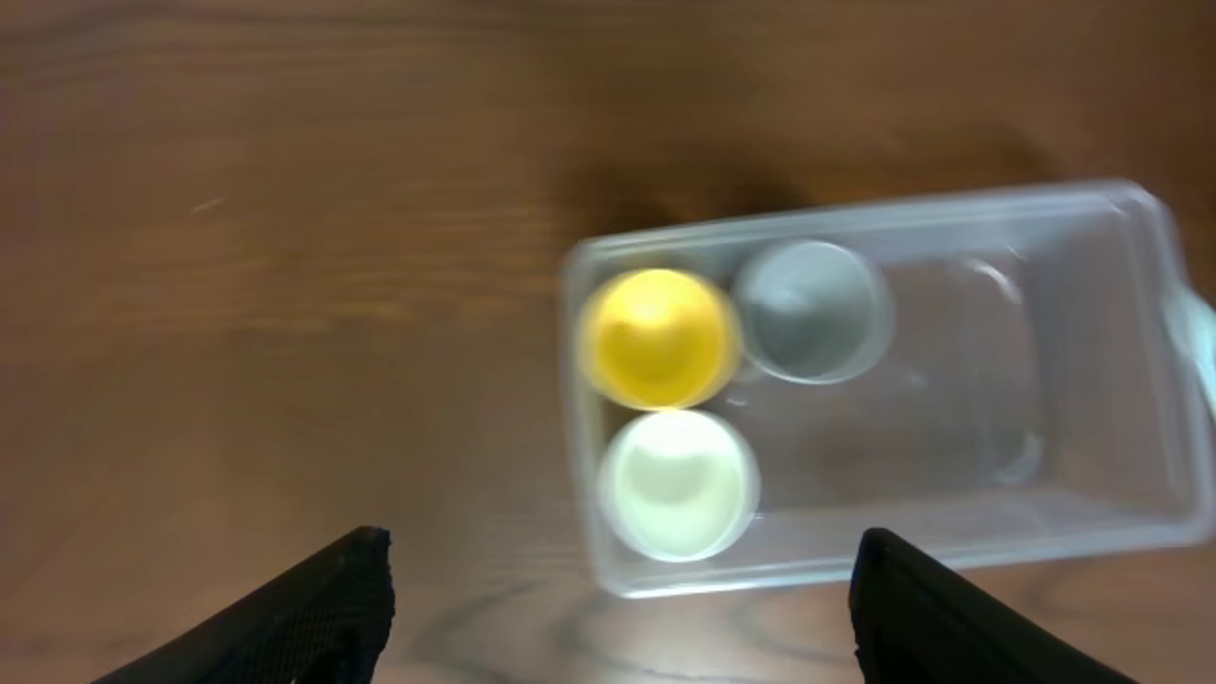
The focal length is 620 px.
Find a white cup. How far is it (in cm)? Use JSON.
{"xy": [677, 472], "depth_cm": 32.9}
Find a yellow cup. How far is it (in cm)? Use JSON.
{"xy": [656, 323], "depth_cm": 33.8}
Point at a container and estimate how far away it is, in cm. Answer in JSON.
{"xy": [1011, 445], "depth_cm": 41.4}
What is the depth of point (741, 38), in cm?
43.6
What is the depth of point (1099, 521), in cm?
36.7
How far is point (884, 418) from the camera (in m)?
0.415
